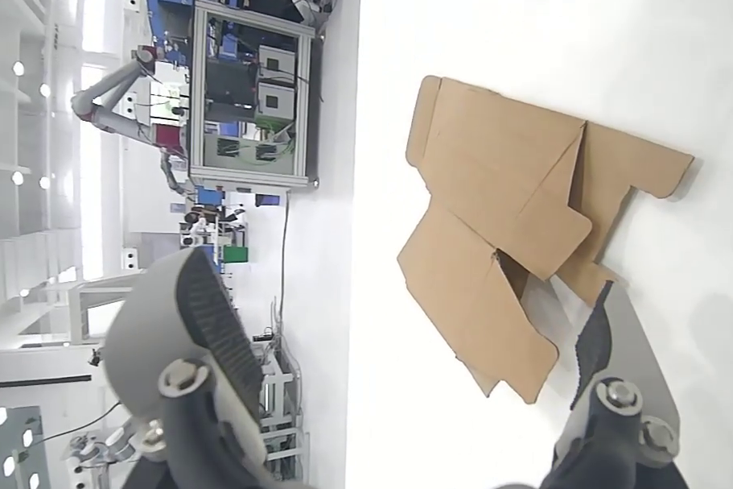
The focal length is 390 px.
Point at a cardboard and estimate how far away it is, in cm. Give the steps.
Location: (529, 188)
Opposite edges: (474, 377), (559, 113)
Size in the image = √((559 − 474)² + (377 − 113)²) = 277 px
True size ≈ 15.5 cm
Depth = focal length × true size / size in the image = 390 × 15.5 / 277 = 21.8 cm
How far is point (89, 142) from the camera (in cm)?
500.8
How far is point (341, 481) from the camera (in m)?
2.543
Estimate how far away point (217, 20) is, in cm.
269.1
